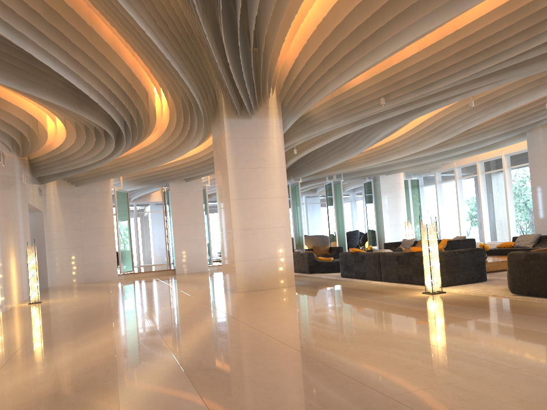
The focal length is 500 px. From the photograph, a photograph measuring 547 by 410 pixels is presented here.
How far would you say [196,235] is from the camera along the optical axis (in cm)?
1936

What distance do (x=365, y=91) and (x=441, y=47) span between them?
2214mm

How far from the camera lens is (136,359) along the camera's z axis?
178 inches

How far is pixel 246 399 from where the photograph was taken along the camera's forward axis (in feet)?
10.1

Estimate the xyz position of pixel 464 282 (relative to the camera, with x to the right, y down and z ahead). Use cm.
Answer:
(311, 126, 794)

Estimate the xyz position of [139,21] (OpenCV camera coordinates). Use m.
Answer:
(-1.49, -2.05, 5.75)

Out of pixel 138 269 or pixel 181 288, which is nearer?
pixel 181 288

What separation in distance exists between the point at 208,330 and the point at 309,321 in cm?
118

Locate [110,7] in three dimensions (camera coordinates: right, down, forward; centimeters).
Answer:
(-188, -227, 593)

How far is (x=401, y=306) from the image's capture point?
20.7 ft

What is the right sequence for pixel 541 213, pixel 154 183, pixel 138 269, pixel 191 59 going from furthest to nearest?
pixel 138 269 → pixel 154 183 → pixel 541 213 → pixel 191 59

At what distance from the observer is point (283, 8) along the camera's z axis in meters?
6.44

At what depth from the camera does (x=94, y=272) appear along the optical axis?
18.4 meters

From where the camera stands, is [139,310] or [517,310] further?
[139,310]

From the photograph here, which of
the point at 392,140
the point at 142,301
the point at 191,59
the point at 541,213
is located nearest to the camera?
the point at 191,59

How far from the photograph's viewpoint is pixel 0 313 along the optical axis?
9.63 m

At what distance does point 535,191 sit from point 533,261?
9135 millimetres

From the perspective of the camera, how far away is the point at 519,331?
4.28m

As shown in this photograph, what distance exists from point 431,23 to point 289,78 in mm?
3516

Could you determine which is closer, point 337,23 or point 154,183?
point 337,23

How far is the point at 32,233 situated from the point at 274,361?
15691 millimetres

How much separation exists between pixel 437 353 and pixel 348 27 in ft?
15.9

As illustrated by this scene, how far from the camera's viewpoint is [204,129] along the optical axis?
11.7 metres
